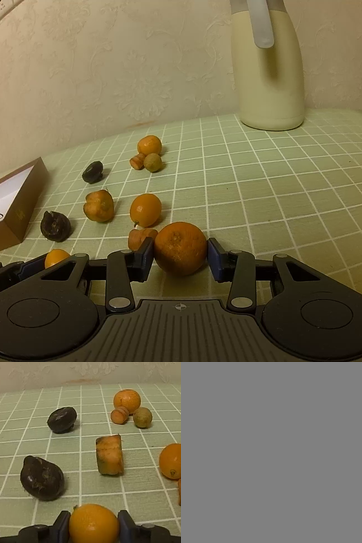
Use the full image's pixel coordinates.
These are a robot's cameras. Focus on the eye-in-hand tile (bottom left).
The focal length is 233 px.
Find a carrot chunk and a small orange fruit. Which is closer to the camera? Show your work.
Carrot chunk: at (109, 454), depth ≈ 20.0 cm
Small orange fruit: at (94, 528), depth ≈ 12.9 cm
Compare the depths: 12.9 < 20.0
Closer to the camera: small orange fruit
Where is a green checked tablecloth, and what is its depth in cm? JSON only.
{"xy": [179, 424], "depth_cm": 30.2}
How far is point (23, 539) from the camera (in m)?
0.089
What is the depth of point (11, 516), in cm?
17.7
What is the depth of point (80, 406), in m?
0.359
